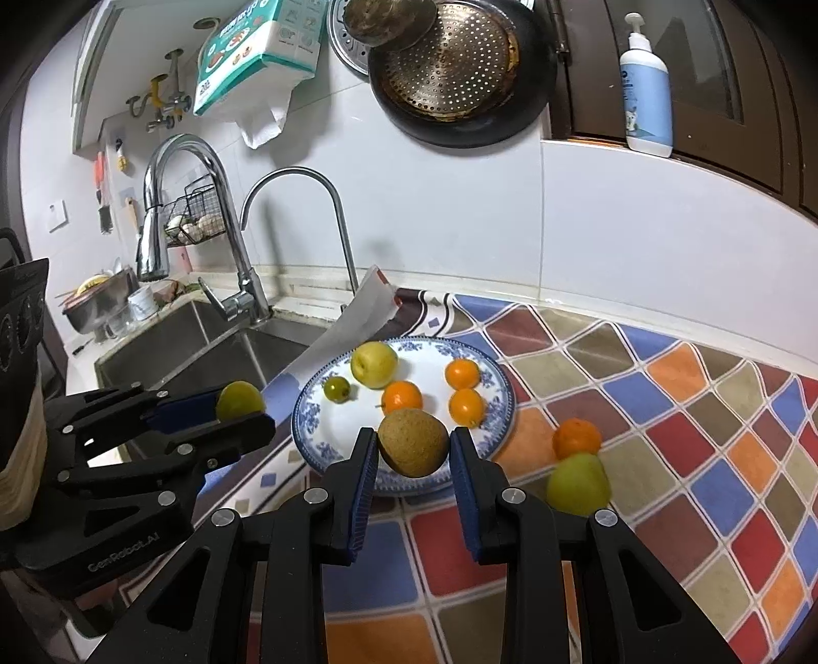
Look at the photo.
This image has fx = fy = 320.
lens-to-curled white sheet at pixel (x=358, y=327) distance: 16.0 inches
lens-to-yellow apple at pixel (x=373, y=364) distance: 12.3 inches
lens-to-green apple at pixel (x=579, y=483) distance: 6.8 inches
lens-to-sink distance: 20.1 inches
lens-to-brown pear distance: 4.3 inches
lens-to-plate distance: 12.4 inches
distance between the brown pear at pixel (x=413, y=450) and the small green fruit at pixel (x=336, y=389): 8.7 inches
